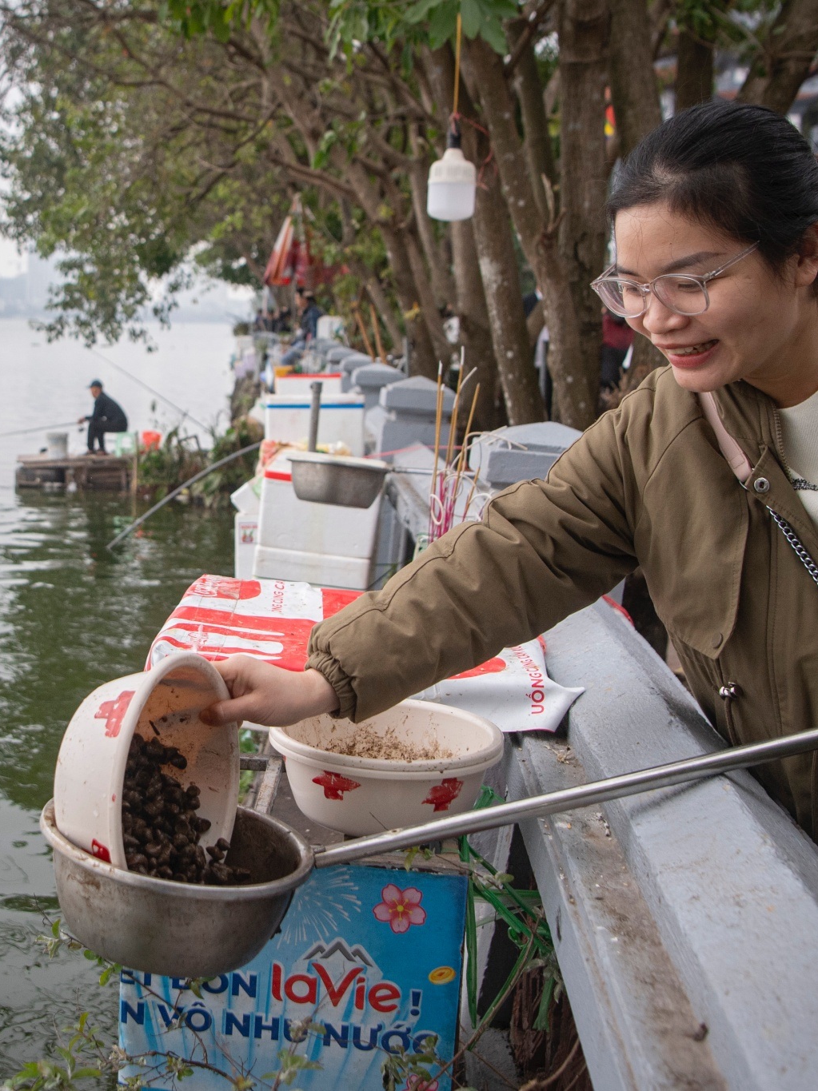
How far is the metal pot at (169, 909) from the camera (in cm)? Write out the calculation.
Edge pixels: (52, 858), (312, 868)
True size: about 37.9 cm
Apparent size = sqrt((312 - 52)^2 + (868 - 858)^2) = 260 px
Focal length: about 1170 px
Depth = focal length * true size / apparent size = 1170 * 37.9 / 260 = 170.6 cm
